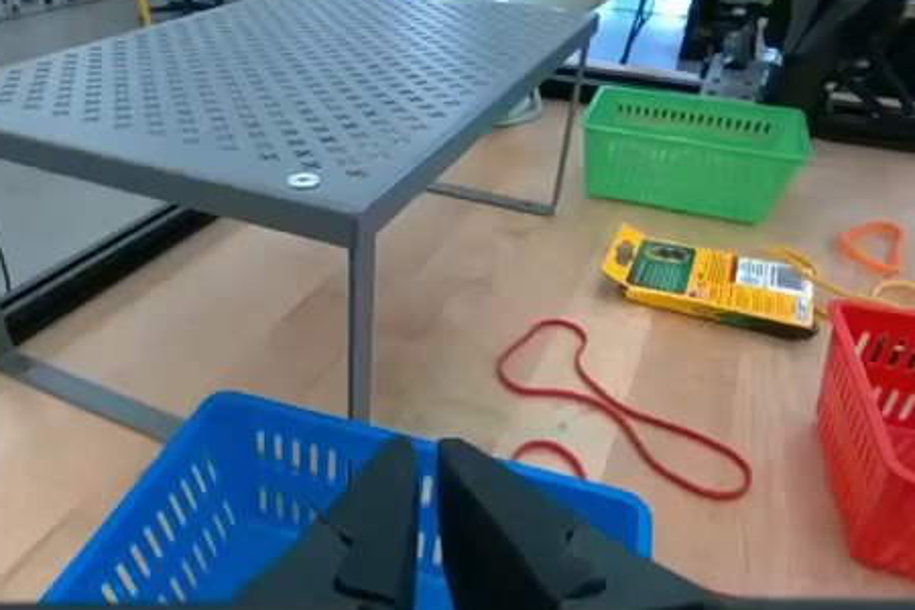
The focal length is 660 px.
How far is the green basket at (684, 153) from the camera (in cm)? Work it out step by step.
Actual size ≈ 13.8 cm
Edge pixels: (586, 139), (797, 169)
Size in pixels = √((797 − 586)² + (169 − 139)²) = 213 px
Depth = focal length × actual size / size in pixels = 660 × 13.8 / 213 = 42.8 cm
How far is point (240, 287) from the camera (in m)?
0.402
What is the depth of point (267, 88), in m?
0.271
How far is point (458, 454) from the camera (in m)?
0.097
